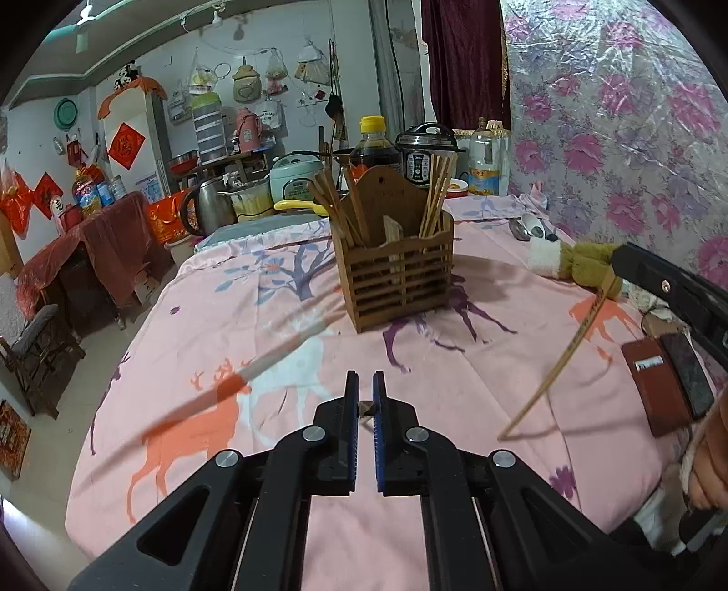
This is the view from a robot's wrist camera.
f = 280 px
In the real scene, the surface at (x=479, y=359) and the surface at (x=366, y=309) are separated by 0.16 m, point to point.
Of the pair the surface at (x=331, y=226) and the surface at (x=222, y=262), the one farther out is the surface at (x=222, y=262).
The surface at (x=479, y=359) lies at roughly 0.31 m from the camera.
